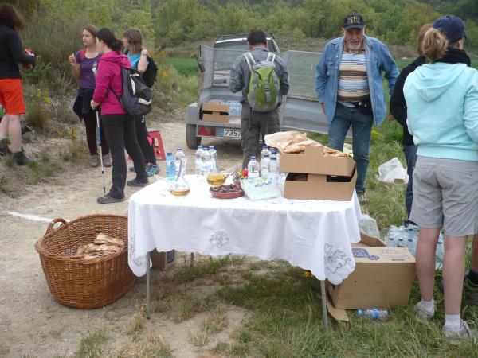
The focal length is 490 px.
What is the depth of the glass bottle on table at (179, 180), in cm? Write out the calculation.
Edge pixels: (185, 159), (172, 194)
True size ≈ 24.9 cm
Apparent size = √((185 − 172)² + (194 − 159)²) = 37 px
Depth = focal length × true size / apparent size = 490 × 24.9 / 37 = 329.8 cm
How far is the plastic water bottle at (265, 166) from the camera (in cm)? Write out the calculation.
Edge pixels: (265, 155), (264, 177)
True size ≈ 16.0 cm
Apparent size = √((265 − 264)² + (177 − 155)²) = 22 px
Depth = focal length × true size / apparent size = 490 × 16.0 / 22 = 356.4 cm
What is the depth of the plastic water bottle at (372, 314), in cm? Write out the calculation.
Edge pixels: (356, 311), (388, 315)
True size ≈ 21.0 cm
Apparent size = √((388 − 356)² + (315 − 311)²) = 32 px
Depth = focal length × true size / apparent size = 490 × 21.0 / 32 = 321.6 cm
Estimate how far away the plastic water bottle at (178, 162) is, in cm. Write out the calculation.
Edge pixels: (181, 148), (182, 174)
True size ≈ 20.2 cm
Apparent size = √((182 − 181)² + (174 − 148)²) = 26 px
Depth = focal length × true size / apparent size = 490 × 20.2 / 26 = 380.7 cm
